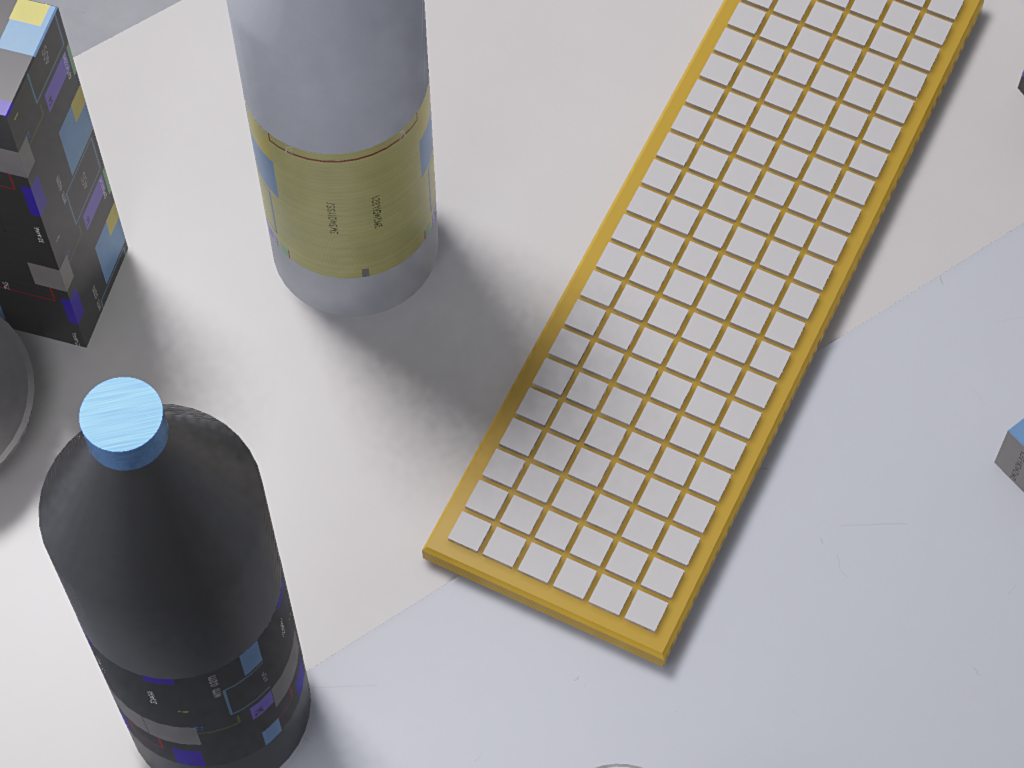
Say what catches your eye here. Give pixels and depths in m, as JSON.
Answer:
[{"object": "bottle", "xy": [177, 581], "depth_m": 0.880}]

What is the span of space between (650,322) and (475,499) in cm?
13.3

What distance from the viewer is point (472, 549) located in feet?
3.71

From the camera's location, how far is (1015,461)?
1.15 metres

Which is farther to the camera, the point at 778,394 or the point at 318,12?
the point at 778,394

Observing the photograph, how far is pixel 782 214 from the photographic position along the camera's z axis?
1.22 metres

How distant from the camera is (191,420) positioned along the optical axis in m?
0.89

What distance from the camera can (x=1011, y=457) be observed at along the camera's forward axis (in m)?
1.15

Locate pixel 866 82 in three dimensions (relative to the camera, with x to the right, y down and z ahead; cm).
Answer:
(19.2, -16.3, 125.6)

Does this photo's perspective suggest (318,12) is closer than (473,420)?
Yes

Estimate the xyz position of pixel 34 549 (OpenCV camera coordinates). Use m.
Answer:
(-0.237, 0.082, 1.149)

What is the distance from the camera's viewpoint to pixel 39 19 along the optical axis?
3.395ft

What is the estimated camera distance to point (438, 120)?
1265mm

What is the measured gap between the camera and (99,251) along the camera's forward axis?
1.18 m

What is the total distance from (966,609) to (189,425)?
43.8cm

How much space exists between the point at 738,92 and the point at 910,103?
9.3 centimetres

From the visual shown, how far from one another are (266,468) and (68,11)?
3.699 feet

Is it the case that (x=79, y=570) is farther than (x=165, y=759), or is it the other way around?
(x=165, y=759)
